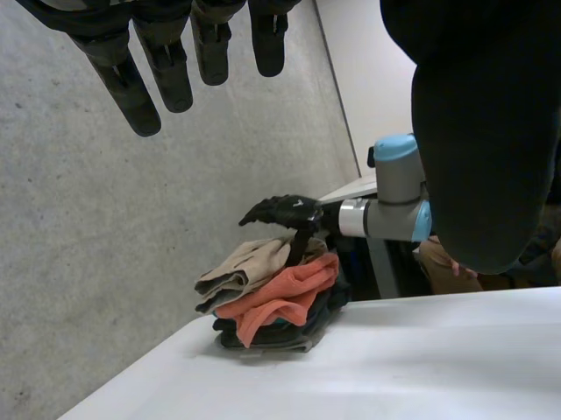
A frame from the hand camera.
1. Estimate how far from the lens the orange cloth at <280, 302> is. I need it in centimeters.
Approximately 54.9 cm.
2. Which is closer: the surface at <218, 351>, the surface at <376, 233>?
The surface at <376, 233>.
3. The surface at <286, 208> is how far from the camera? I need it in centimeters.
Approximately 60.7 cm.
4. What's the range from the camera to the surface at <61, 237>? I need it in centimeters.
Approximately 69.9 cm.
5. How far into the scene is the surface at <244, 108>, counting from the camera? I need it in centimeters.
Approximately 142.4 cm.
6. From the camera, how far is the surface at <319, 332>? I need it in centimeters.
Approximately 63.6 cm.
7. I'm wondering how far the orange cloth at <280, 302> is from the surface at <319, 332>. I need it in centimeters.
Approximately 13.6 cm.
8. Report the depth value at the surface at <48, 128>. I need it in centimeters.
Approximately 71.9 cm.
